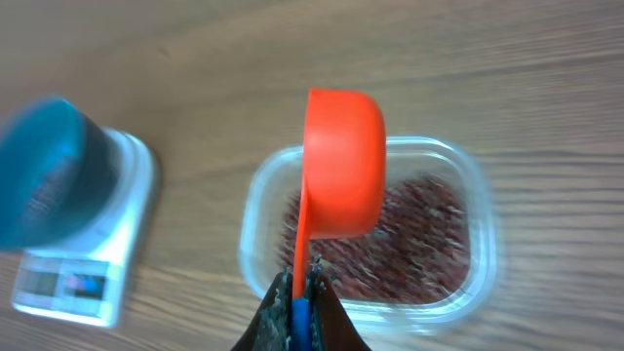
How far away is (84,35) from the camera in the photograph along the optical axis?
62.3cm

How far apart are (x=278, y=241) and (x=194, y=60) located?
1.095 ft

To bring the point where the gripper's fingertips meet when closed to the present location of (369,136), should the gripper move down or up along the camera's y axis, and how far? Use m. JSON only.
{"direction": "up", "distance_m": 0.048}

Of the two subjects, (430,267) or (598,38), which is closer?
(430,267)

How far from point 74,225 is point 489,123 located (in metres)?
0.40

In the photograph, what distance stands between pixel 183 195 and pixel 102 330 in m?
0.16

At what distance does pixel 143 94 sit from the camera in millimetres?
474

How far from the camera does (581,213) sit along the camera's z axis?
220mm

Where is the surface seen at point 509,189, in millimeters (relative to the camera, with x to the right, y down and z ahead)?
(154, 12, 242)

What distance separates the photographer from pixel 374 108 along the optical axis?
120 millimetres

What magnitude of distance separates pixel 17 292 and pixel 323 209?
1.639 ft

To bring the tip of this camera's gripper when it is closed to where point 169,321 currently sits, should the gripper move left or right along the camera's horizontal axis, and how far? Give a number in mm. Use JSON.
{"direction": "left", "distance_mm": 136}

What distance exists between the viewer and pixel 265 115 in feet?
1.20

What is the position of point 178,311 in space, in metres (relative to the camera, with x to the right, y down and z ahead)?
(-0.127, 0.133, 0.305)

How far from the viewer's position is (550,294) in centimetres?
20.8

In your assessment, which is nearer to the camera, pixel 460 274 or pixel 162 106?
pixel 460 274

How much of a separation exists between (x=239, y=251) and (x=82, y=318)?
0.19 m

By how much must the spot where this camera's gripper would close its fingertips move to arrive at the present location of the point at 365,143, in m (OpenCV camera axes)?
(0.019, -0.045, 0.014)

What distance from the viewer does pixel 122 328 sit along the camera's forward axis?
322 millimetres

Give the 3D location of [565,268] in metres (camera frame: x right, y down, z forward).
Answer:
(0.172, 0.064, 0.211)

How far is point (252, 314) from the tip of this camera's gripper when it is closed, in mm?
209

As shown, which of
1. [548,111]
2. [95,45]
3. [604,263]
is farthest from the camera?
[95,45]

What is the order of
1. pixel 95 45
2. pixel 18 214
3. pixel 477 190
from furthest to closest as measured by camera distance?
pixel 95 45 → pixel 18 214 → pixel 477 190

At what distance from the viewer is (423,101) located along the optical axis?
0.30 m

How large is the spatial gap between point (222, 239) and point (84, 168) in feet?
0.48

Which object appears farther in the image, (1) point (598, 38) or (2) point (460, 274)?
(1) point (598, 38)

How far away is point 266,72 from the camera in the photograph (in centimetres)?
39.3
